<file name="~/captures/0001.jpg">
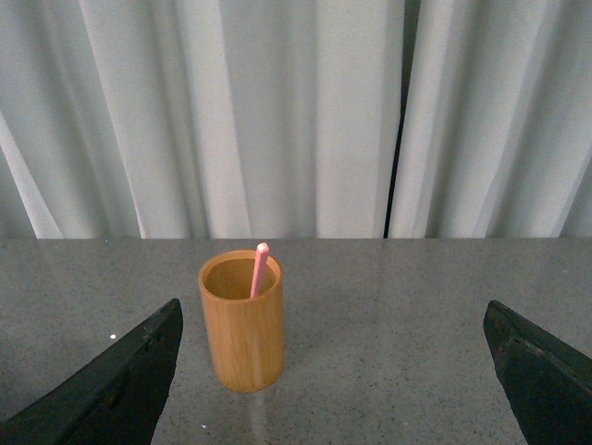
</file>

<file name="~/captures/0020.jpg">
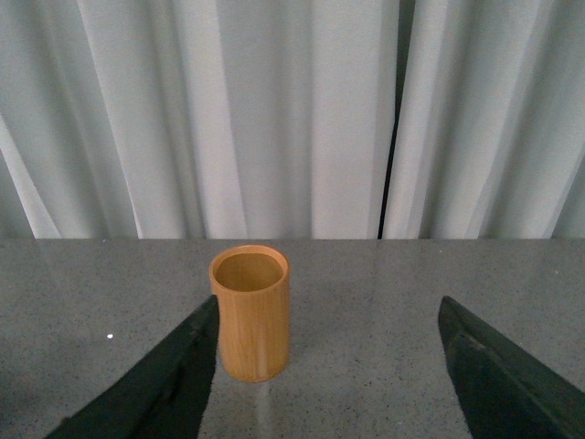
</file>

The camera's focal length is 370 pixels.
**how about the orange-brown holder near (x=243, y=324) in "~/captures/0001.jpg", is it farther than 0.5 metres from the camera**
no

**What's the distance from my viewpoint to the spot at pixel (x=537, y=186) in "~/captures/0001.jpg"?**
0.643 metres

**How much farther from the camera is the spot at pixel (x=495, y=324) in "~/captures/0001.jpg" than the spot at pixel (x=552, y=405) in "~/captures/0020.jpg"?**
0.032 metres

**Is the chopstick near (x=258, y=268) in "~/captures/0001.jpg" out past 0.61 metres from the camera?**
no

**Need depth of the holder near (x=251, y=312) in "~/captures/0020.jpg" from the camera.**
0.338 metres

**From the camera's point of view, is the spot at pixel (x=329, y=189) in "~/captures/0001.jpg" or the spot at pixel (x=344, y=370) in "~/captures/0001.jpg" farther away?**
the spot at pixel (x=329, y=189) in "~/captures/0001.jpg"

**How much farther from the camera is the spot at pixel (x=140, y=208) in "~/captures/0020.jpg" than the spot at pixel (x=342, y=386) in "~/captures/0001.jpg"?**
0.236 metres

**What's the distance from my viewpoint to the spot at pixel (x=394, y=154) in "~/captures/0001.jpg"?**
0.612 metres

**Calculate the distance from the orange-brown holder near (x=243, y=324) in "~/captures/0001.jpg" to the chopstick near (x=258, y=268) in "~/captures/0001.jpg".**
0.082 metres

